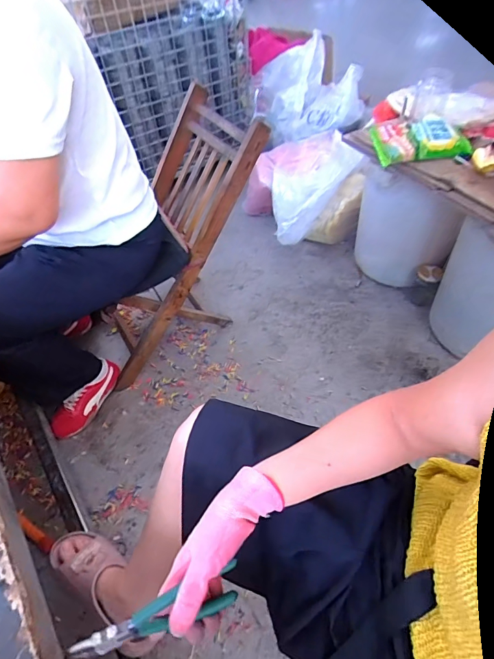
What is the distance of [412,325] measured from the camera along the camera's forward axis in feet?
4.157

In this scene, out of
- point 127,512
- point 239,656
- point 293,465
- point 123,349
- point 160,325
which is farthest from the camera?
point 123,349

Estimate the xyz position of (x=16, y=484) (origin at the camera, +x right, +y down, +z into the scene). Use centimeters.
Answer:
(-59.9, 40.3, 100.8)

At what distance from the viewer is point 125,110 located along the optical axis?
1.463 meters

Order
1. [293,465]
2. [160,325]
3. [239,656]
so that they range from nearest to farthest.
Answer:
[293,465] < [239,656] < [160,325]

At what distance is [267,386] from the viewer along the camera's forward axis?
1.164 m

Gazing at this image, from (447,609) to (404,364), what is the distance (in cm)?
92.6

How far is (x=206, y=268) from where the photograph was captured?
57.94 inches

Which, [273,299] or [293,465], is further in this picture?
[273,299]

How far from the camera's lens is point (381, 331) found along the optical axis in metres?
1.254

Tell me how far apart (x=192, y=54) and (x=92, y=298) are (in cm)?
117.1

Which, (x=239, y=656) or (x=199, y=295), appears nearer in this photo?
(x=239, y=656)

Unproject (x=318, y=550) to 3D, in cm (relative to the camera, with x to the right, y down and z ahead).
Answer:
(8.6, 26.5, 46.6)

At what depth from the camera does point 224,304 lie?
4.556 feet

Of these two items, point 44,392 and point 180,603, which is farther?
point 44,392

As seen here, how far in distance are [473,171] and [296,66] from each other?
1.099 m

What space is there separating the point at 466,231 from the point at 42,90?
0.942 meters

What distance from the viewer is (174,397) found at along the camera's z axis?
116.0 centimetres

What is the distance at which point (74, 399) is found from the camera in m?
1.096

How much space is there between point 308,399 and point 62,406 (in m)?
0.694

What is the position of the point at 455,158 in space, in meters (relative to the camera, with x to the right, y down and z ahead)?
(0.523, -0.428, 0.972)

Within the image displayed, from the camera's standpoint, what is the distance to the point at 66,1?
1323 millimetres

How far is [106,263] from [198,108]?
1.639 feet
